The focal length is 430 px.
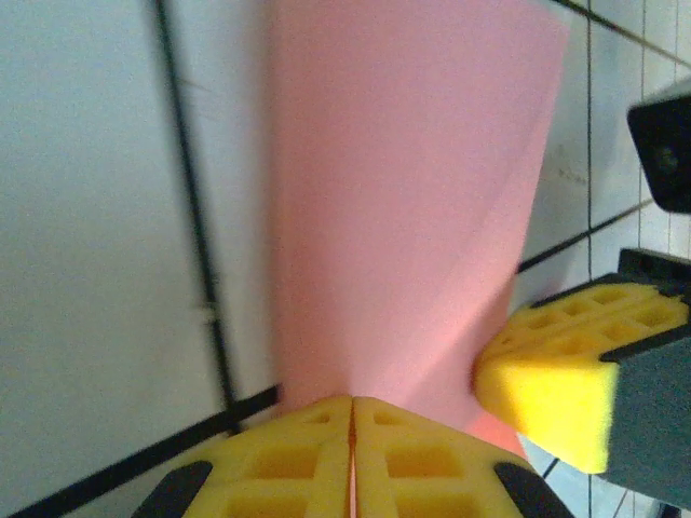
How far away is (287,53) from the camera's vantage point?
83mm

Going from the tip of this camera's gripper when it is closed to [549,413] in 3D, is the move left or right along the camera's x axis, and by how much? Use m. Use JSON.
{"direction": "right", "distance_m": 0.059}

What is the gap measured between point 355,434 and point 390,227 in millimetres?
51

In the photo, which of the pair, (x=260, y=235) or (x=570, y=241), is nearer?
(x=260, y=235)

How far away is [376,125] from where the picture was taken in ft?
0.333

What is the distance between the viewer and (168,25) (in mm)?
67

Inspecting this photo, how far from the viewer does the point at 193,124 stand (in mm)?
71

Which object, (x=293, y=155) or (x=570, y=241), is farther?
(x=570, y=241)

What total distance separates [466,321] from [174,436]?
9.4 cm

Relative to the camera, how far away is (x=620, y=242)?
251 mm

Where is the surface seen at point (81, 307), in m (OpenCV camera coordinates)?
(-0.038, 0.007, 0.061)

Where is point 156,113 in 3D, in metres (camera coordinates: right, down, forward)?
(-0.030, -0.023, 0.067)

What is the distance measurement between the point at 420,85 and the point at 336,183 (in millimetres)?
41

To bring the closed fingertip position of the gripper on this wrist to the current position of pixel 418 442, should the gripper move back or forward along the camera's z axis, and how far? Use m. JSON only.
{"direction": "back", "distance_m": 0.023}

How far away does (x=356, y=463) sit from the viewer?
0.215ft

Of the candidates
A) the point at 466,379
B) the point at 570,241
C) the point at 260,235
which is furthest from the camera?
the point at 570,241

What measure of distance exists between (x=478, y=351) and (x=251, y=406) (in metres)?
0.088

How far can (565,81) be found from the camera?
0.586 feet

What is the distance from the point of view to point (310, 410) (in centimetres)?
8.2

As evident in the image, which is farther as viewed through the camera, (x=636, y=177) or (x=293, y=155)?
(x=636, y=177)

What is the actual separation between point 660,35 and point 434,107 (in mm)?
276

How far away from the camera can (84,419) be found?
6.3 cm

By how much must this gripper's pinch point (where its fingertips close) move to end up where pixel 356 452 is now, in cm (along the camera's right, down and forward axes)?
(0.1, -0.3, -2.5)

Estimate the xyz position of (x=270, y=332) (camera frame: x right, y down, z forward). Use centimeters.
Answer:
(-1.4, 1.4, 8.4)

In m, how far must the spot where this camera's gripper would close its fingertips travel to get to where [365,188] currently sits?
0.052

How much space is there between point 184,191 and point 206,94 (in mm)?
17

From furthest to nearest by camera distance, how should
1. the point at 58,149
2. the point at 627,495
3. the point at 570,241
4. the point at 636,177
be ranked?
the point at 627,495 > the point at 636,177 > the point at 570,241 > the point at 58,149
